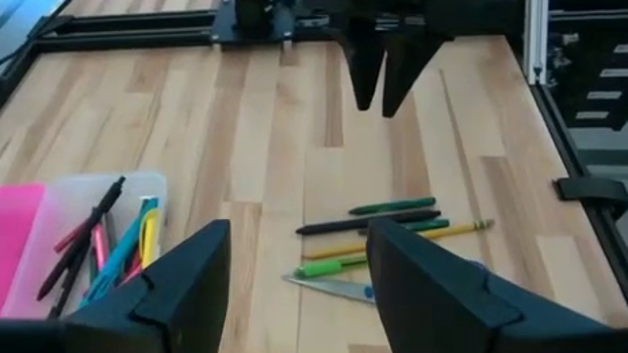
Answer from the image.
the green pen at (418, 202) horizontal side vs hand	right
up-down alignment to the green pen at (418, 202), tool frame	5.4 in down
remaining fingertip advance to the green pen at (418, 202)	12.5 in
